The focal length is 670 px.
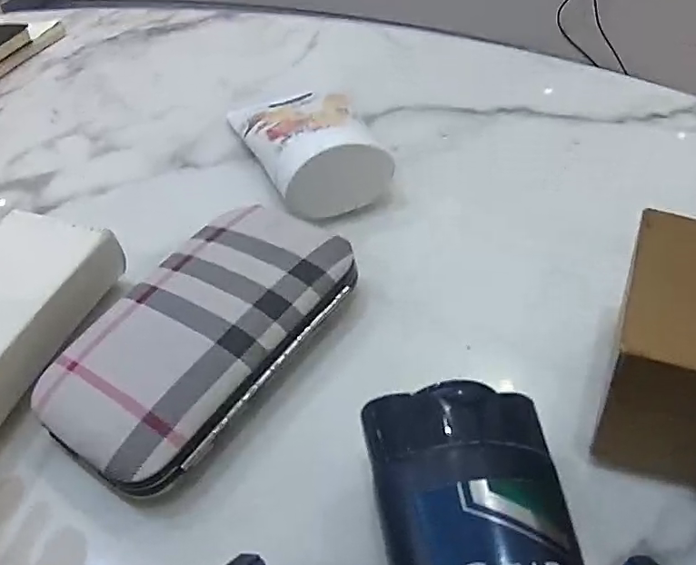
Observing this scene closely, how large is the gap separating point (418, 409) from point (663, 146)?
8.01 inches

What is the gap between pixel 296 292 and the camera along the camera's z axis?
19.8cm

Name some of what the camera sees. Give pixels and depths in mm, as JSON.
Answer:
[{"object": "dark blue shampoo bottle", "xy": [484, 549], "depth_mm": 120}, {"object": "white tube", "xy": [321, 149], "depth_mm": 241}, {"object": "plaid case", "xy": [203, 349], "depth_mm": 185}, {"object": "white box", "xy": [3, 322], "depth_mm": 196}]

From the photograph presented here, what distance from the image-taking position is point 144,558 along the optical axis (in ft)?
0.54

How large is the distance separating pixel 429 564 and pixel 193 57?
14.41 inches

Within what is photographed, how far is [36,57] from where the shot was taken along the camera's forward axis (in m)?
0.48

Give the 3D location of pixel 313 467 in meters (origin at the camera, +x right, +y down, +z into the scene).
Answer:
(-0.010, 0.049, 0.179)

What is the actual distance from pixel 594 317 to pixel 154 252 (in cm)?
16.5

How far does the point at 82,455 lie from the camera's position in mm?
171

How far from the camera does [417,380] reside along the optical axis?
0.646 ft

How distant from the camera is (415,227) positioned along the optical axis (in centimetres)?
25.0

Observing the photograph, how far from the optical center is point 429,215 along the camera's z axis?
0.25 m

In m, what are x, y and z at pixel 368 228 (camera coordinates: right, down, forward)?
(0.007, -0.020, 0.253)

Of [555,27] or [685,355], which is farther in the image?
[555,27]

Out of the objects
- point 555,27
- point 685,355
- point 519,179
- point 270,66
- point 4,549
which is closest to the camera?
point 685,355

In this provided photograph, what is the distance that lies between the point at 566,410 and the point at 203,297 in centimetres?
11.0

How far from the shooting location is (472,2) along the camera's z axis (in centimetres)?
129.8

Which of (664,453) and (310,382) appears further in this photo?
(310,382)
